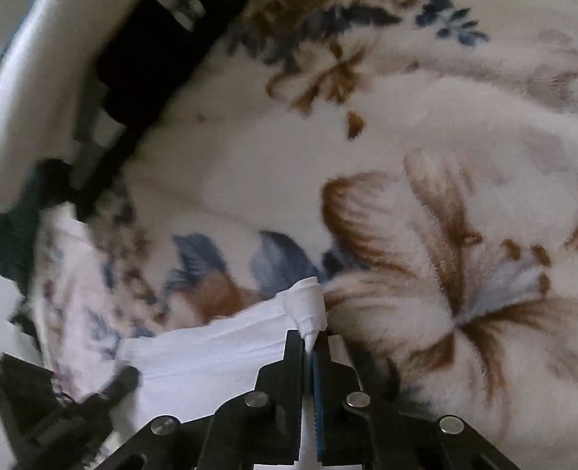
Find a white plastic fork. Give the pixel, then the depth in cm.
I don't see any white plastic fork in this image.

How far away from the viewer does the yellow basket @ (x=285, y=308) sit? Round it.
This photo doesn't show any yellow basket.

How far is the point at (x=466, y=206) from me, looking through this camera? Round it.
Close to 11 centimeters.

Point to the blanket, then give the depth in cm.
(x=454, y=126), 11 centimeters

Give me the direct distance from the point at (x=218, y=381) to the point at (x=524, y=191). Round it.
Roughly 18 centimeters in a straight line.

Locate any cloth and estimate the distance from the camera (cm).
(x=211, y=355), 16 centimeters

